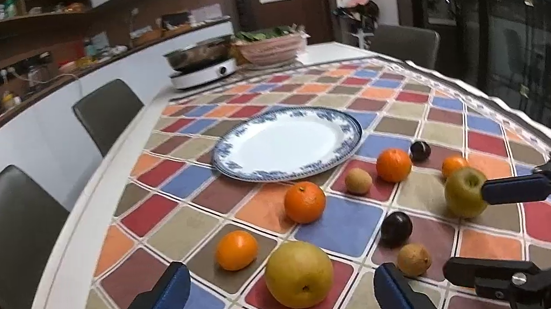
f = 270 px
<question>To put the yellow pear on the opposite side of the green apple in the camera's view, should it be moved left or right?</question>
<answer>right</answer>
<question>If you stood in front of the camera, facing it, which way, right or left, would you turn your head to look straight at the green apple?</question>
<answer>left</answer>
